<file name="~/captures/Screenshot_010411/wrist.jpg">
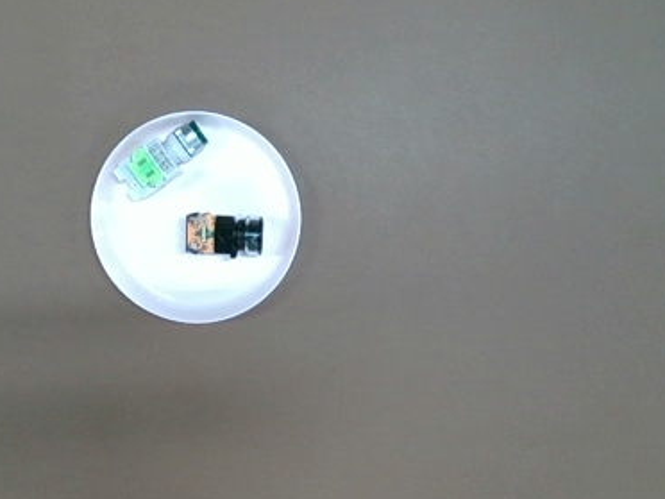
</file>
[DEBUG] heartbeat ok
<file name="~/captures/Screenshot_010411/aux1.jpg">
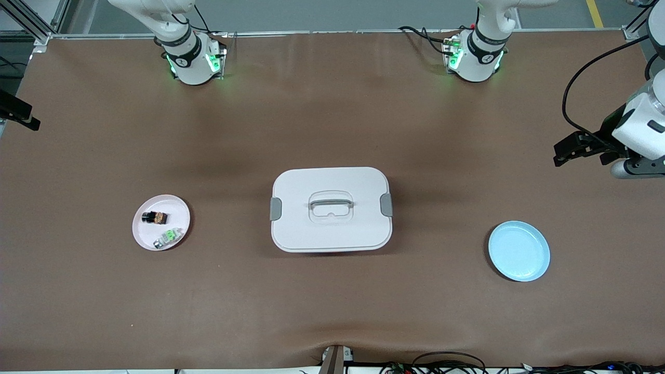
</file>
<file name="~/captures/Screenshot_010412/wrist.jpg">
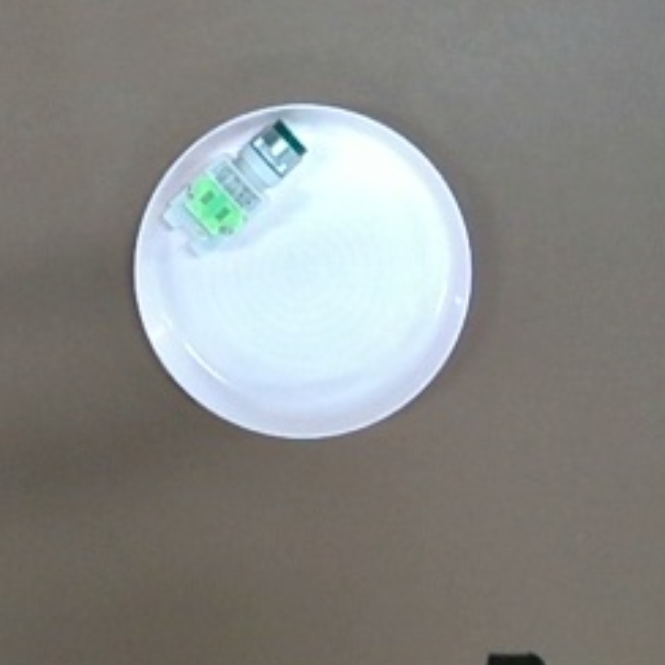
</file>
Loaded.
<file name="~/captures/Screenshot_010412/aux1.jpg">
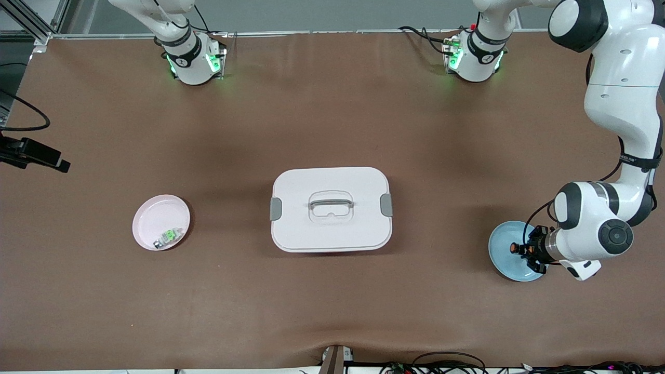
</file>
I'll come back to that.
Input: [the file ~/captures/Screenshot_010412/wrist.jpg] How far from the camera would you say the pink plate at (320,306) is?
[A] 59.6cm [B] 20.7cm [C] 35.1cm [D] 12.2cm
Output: A
